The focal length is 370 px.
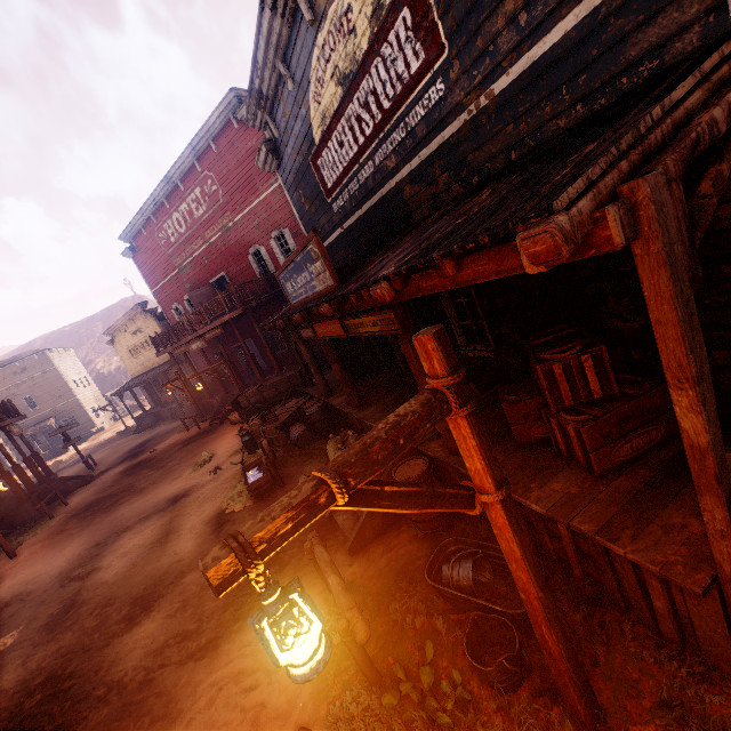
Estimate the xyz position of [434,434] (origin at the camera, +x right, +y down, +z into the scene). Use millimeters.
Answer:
(1140, 1140, 6031)

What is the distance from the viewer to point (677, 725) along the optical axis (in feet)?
8.68

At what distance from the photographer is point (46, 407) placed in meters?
41.1

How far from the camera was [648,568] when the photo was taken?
2.78m

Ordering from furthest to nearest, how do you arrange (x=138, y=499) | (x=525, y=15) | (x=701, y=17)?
(x=138, y=499), (x=525, y=15), (x=701, y=17)

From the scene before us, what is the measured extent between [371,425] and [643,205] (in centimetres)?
635

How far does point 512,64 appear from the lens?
12.5 ft

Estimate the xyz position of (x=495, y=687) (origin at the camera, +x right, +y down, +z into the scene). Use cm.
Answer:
(112, 279, 317)

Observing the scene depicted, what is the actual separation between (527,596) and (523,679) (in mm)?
1428

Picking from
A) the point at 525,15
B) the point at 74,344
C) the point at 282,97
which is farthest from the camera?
the point at 74,344

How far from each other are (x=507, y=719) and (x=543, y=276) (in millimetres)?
4582

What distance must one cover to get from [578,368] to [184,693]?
6318 mm

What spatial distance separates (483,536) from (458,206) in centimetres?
422

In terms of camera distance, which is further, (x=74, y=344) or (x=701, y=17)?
(x=74, y=344)

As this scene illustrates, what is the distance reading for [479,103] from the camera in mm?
4301

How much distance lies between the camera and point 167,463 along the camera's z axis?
16.6 meters

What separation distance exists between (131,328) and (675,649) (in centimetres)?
3519

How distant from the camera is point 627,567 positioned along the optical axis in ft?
10.1

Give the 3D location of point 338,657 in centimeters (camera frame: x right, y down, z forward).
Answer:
(-31, 342, 429)

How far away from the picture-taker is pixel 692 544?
9.07 ft

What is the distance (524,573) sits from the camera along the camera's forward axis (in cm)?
246

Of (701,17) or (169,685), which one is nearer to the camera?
(701,17)

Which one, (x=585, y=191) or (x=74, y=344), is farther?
(x=74, y=344)
